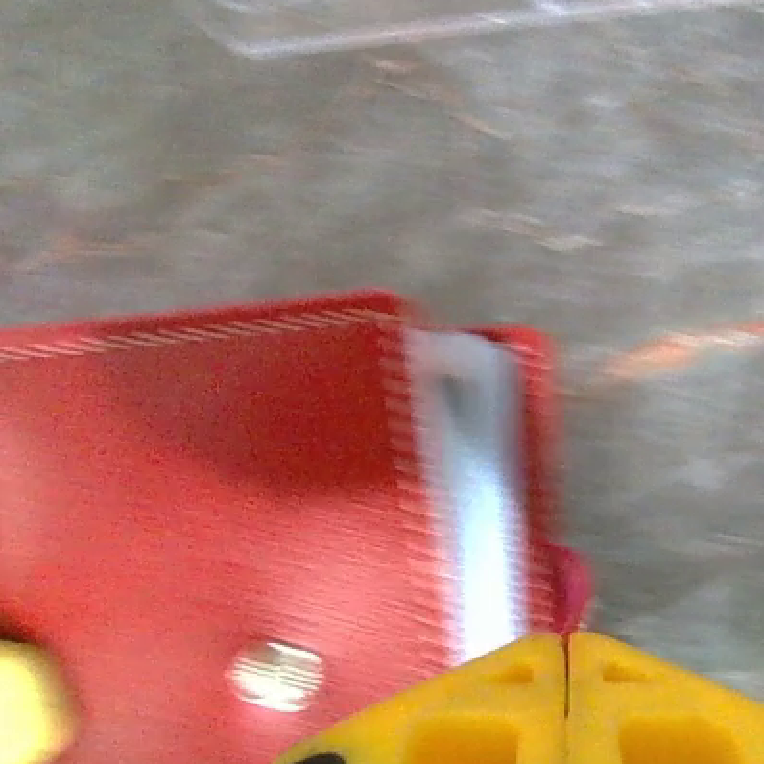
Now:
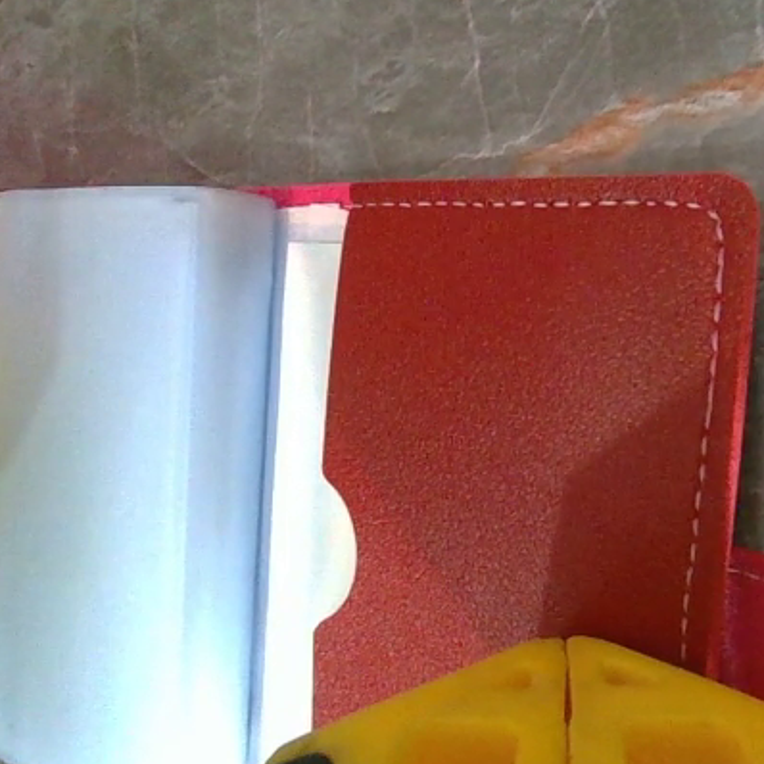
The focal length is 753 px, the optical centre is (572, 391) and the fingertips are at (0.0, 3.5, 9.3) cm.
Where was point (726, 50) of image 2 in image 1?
[742, 308]
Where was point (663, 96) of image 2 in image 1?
[700, 331]
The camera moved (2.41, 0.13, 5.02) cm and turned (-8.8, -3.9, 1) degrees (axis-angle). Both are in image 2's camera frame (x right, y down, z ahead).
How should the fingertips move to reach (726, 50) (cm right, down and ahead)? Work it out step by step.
In image 1: (742, 308)
Lens distortion: small
Corrected for the turn = (742, 308) rotated by (8.8, 3.9, -1) degrees = (800, 182)
Parallax in y = 182 - 50 = 132 px
Pixels from centre = 182 - 391 = -209 px
Depth = (focal length * move down - pixels from centre * move ahead) / parallax = (753 * 0.13 - (-209) * 5.02) / 132 = (97.89 - (-1049.18)) / 132 = 1147.07 / 132 = 8.7 cm
Right of the camera = (x - centre x) * depth / focal length = (726 - 572) * 8.7 / 753 = 1.8 cm
Down from the camera = (y - centre y) * depth / focal length = (50 - 391) * 8.7 / 753 = -3.9 cm
Offset = (right, down, depth) - fingertips = (1.8, -3.9, 8.7) - (0.0, 3.5, 9.3) = (1.8, -7.4, -0.6) cm
Between the fingers? no
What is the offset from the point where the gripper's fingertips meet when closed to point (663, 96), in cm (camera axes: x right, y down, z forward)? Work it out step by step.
In image 1: (700, 331)
Lens distortion: small
Corrected for the turn = (700, 331) rotated by (8.8, 3.9, -1) degrees = (755, 208)
Parallax in y = 208 - 96 = 112 px
Pixels from centre = 208 - 391 = -183 px
Depth = (focal length * move down - pixels from centre * move ahead) / parallax = (753 * 0.13 - (-183) * 5.02) / 112 = (97.89 - (-918.66)) / 112 = 1016.55 / 112 = 9.1 cm
Right of the camera = (x - centre x) * depth / focal length = (663 - 572) * 9.1 / 753 = 1.1 cm
Down from the camera = (y - centre y) * depth / focal length = (96 - 391) * 9.1 / 753 = -3.6 cm
Offset = (right, down, depth) - fingertips = (1.1, -3.6, 9.1) - (0.0, 3.5, 9.3) = (1.1, -7.1, -0.2) cm
Between the fingers? no
